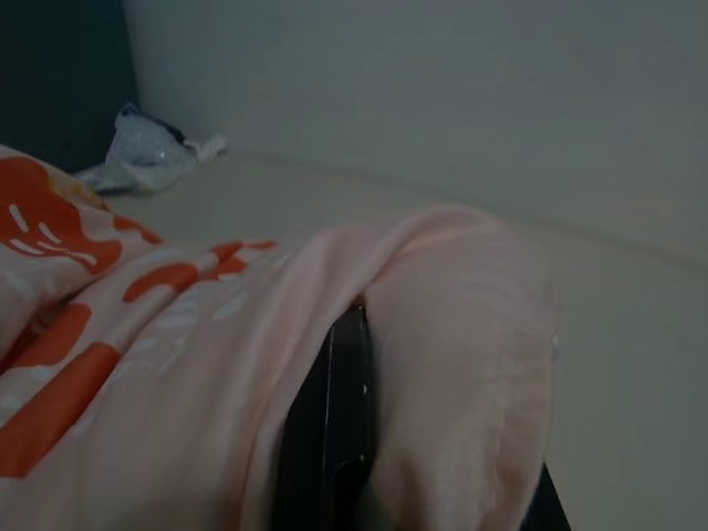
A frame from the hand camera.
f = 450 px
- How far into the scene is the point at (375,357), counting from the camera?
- 8.1 centimetres.
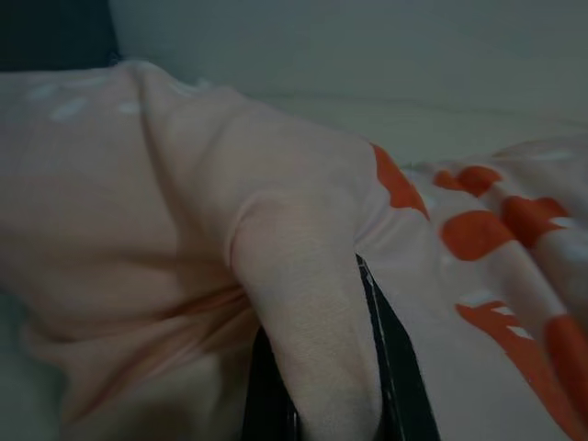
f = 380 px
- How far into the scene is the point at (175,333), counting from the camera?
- 11.2 centimetres.
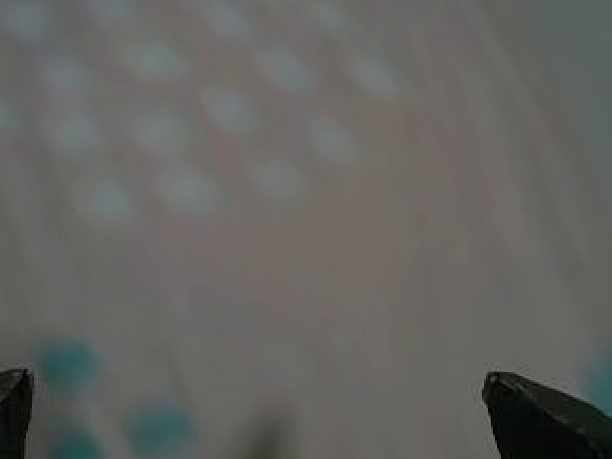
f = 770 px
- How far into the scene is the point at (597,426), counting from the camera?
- 9.3 centimetres.
